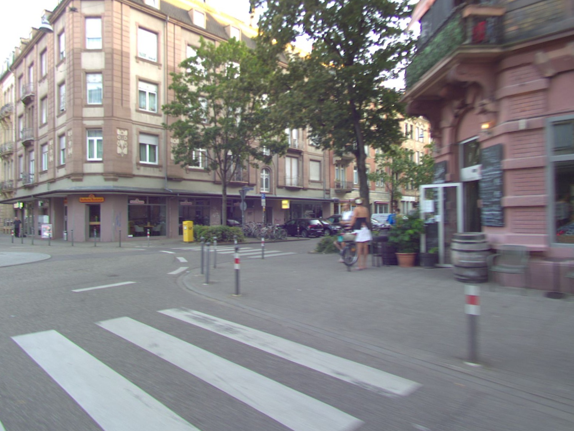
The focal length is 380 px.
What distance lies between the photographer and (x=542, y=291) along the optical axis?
281 inches

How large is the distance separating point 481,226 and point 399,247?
2017 mm

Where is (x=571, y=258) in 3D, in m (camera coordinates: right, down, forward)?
(4.91, 0.72, 7.11)

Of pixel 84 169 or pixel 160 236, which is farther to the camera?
pixel 160 236

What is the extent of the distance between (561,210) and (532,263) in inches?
41.0

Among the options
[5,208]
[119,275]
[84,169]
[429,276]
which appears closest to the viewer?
[429,276]

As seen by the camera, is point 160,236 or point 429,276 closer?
point 429,276

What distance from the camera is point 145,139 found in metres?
25.6

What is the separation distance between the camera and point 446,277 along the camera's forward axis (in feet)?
27.7

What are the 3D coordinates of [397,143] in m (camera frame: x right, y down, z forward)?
(4.66, -2.99, 16.78)

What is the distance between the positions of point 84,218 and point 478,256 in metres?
22.8

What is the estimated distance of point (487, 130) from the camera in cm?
828

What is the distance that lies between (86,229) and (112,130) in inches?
250

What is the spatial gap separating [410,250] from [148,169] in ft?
66.0

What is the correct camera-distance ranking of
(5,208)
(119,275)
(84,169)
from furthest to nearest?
1. (5,208)
2. (84,169)
3. (119,275)

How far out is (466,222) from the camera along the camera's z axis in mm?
9823

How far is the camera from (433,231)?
10088 millimetres

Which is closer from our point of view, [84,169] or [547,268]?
[547,268]

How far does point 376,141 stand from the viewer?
61.6 ft

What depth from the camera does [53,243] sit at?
23486 millimetres

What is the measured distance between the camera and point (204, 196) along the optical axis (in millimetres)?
27524

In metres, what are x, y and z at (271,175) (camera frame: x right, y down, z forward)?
(-1.45, -3.54, 34.63)

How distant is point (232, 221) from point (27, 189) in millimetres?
17487
